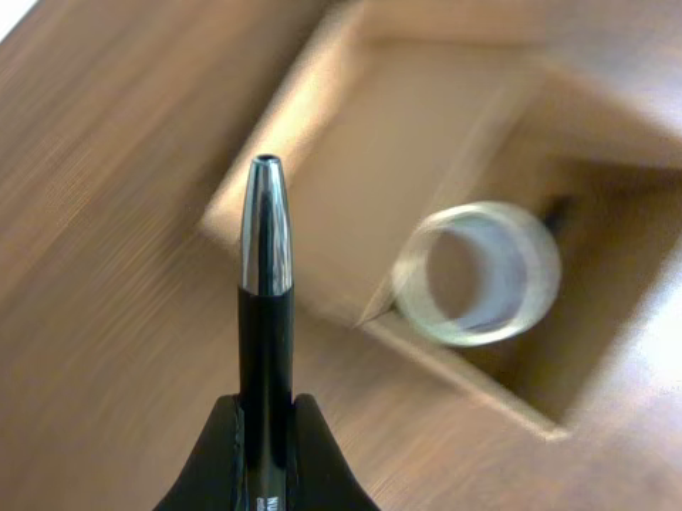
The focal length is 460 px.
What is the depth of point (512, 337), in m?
0.361
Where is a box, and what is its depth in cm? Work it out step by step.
Position in the image: (425, 119)
Opposite edges: (287, 79), (644, 291)
Span in the image = √((644 - 287)² + (291 - 79)²) = 415 px
Real span ≈ 28.5 cm
Distance from the camera = focal length × real span / span in the image = 460 × 28.5 / 415 = 31.6 cm
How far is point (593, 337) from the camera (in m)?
0.284
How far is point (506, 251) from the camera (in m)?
0.360
